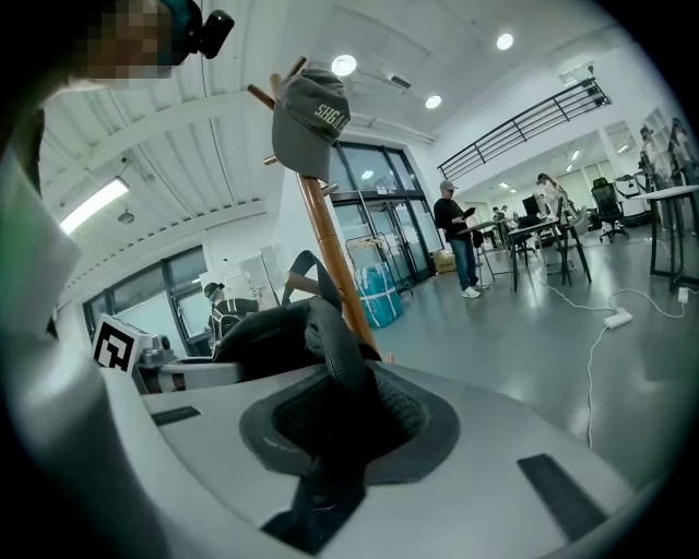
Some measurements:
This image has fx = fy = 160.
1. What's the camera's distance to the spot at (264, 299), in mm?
2116 millimeters
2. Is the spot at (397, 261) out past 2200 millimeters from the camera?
yes
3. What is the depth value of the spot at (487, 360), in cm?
92.7 centimeters
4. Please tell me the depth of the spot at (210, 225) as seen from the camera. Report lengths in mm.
2135 millimeters
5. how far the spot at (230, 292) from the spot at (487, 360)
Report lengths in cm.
281.0 centimeters
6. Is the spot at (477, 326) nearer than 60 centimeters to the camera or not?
no
